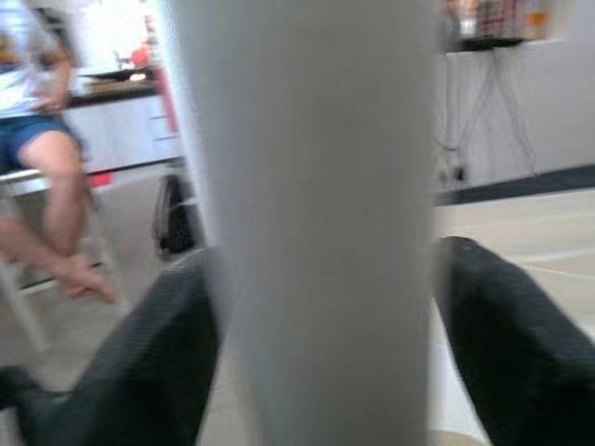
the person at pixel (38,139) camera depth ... 38.3 in
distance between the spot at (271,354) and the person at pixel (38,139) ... 45.6 in
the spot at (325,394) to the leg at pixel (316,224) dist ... 1.2 in
